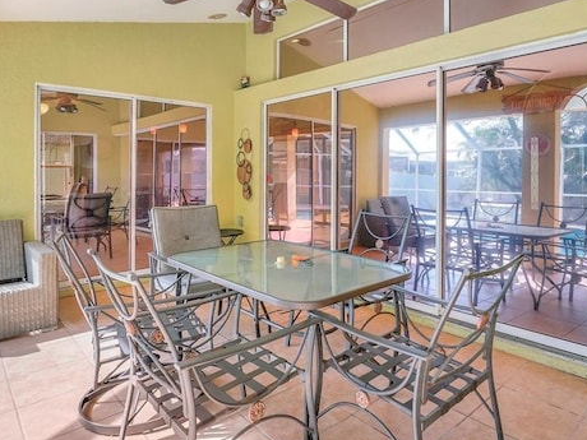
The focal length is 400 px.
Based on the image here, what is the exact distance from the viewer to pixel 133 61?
181 inches

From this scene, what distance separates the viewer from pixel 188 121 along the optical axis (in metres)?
5.33

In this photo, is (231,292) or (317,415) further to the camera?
(231,292)

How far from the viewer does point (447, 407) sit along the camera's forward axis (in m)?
1.58

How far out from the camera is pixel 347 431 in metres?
2.07

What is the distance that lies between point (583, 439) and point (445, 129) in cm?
228

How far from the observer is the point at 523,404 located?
2.20 meters

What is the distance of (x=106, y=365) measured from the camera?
2.92m

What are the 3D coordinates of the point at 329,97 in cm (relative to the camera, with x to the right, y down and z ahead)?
(40, -132, 426)

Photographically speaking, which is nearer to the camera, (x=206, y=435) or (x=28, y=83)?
(x=206, y=435)

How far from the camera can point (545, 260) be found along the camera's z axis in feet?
11.2

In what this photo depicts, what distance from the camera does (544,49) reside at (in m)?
2.58

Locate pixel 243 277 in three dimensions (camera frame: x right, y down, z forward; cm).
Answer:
(-25, 29, 213)

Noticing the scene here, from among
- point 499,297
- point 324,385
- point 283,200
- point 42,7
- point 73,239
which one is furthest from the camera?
point 283,200

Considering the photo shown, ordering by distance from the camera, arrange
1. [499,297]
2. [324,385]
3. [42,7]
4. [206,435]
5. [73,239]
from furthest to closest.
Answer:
[73,239] → [42,7] → [324,385] → [206,435] → [499,297]

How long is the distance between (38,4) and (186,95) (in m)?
1.68

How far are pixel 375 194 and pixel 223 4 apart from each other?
2805mm

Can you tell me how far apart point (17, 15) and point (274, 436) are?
4091 millimetres

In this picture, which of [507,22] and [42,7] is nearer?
[507,22]

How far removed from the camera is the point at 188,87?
5049mm

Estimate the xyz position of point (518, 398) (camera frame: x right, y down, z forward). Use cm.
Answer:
(132, 104, 226)

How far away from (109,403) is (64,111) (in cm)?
312

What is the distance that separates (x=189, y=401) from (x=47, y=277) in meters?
2.59
